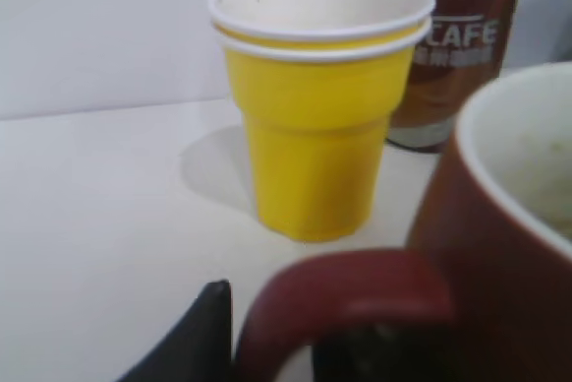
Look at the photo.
Is the brown coffee bottle at (457, 56) to the gripper's left or to its right? Tell me briefly. Answer: Right.
if the hand moves 0.08 m straight ahead, does it still fall short of the brown coffee bottle at (457, 56) Answer: Yes
Approach-axis distance from fingertips to the yellow paper cup at (319, 116), please. Tell me briefly. Answer: That'd be 0.046 m.
